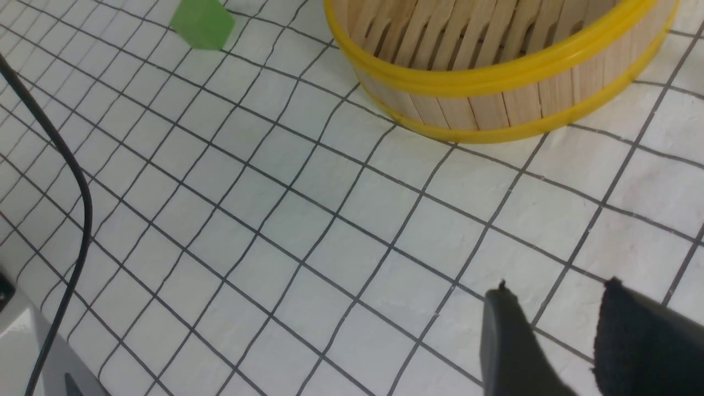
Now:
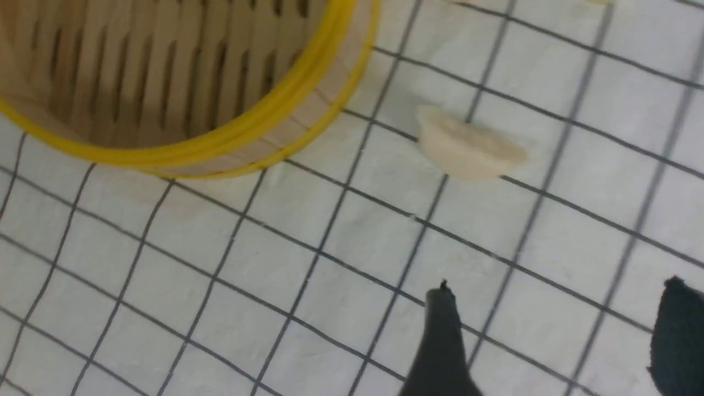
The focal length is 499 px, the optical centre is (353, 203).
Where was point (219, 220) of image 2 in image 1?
[497, 175]
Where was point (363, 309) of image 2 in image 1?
[658, 259]
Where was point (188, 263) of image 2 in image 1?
[463, 212]
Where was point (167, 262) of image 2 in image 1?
[442, 212]
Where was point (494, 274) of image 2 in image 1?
out of view
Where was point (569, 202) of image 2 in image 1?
out of view
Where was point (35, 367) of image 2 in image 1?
[305, 299]
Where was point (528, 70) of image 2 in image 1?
out of view
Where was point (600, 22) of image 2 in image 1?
out of view
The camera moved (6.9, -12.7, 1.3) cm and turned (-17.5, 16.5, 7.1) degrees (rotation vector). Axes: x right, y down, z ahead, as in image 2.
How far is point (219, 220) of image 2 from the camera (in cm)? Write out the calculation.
In image 1: (497, 175)
Lens distortion: small
Without the rotation = (497, 175) rotated by (17.5, -16.5, -7.1) degrees = (339, 8)
Shift in y = 8 - 220 = -212 px
Pixels from centre = 8 - 203 = -195 px
Depth = (focal length * move down - pixels from centre * move ahead) / shift = (499 * (-12.7) - (-195) * 1.3) / (-212) = (-6337.3 - (-253.5)) / (-212) = -6083.8 / (-212) = 28.7 cm
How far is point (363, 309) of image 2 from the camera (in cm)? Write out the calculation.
In image 1: (658, 259)
Lens distortion: small
Without the rotation = (658, 259) rotated by (17.5, -16.5, -7.1) degrees = (485, 81)
Shift in y = 81 - 309 = -228 px
Pixels from centre = 81 - 203 = -122 px
Depth = (focal length * move down - pixels from centre * move ahead) / shift = (499 * (-12.7) - (-122) * 1.3) / (-228) = (-6337.3 - (-158.6)) / (-228) = -6178.7 / (-228) = 27.1 cm
